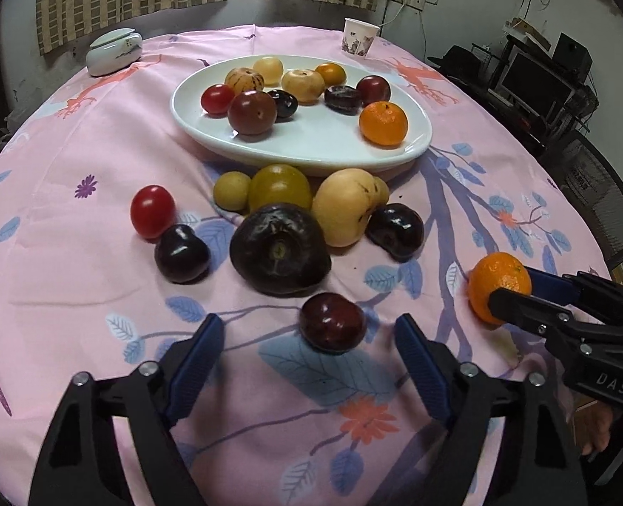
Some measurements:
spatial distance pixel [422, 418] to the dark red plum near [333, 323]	7.1 cm
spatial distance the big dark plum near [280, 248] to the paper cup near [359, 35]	49.8 cm
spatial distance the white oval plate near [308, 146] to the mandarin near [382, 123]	6.8 cm
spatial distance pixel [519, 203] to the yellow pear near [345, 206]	24.2 cm
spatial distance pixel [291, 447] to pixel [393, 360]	6.7 cm
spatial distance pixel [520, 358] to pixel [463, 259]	8.7 cm
